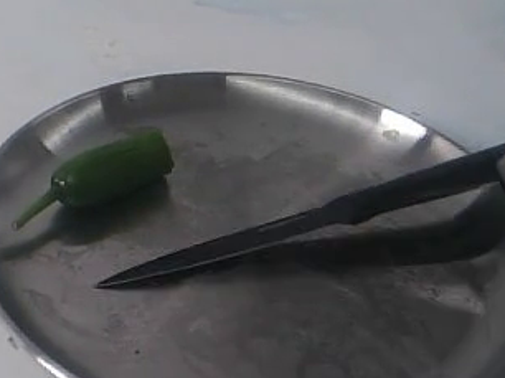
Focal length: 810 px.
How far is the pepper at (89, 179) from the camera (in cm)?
38.3
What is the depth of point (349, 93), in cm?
46.0
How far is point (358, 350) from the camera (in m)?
0.319
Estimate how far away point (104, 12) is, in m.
0.570
